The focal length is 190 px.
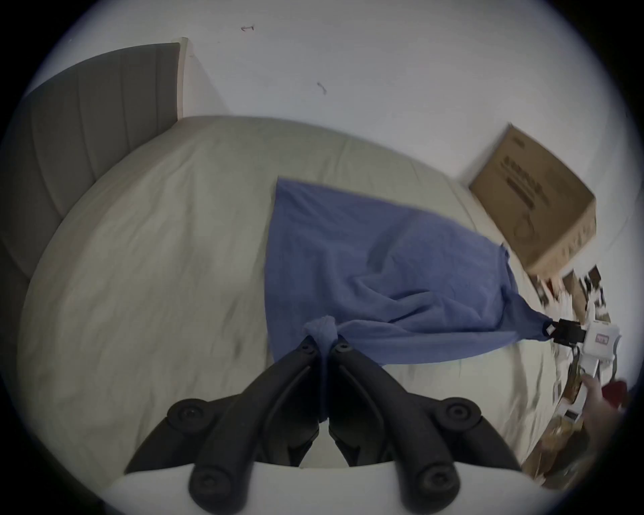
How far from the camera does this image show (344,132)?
67.7cm

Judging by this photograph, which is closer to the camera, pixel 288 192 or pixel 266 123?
pixel 288 192

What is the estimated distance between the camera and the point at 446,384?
0.551 ft

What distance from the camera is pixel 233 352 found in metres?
0.144

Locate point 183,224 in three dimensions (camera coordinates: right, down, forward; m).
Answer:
(-0.185, -0.046, 0.210)

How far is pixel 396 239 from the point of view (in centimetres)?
29.1

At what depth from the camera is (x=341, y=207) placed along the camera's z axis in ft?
1.013

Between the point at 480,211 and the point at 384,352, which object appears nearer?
the point at 384,352

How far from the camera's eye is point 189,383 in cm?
11.4

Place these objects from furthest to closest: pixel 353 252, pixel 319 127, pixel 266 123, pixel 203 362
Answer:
pixel 319 127 → pixel 266 123 → pixel 353 252 → pixel 203 362

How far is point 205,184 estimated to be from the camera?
0.884 ft

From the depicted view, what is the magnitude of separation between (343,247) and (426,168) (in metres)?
0.735

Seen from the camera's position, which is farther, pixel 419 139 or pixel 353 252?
pixel 419 139

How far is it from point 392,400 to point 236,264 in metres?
0.195

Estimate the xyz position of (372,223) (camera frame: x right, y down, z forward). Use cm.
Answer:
(8.3, -5.8, 30.7)

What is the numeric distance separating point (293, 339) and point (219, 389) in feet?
0.269

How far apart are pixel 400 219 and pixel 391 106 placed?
1.979 ft

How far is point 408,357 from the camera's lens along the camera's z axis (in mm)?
178

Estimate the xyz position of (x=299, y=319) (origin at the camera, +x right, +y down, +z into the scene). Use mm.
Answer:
(-23, 59, 178)

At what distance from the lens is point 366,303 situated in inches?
7.94

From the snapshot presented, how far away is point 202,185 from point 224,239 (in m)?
0.139

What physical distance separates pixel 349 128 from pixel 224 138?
0.501 meters

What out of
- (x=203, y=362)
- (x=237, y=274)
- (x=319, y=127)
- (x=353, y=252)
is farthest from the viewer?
(x=319, y=127)
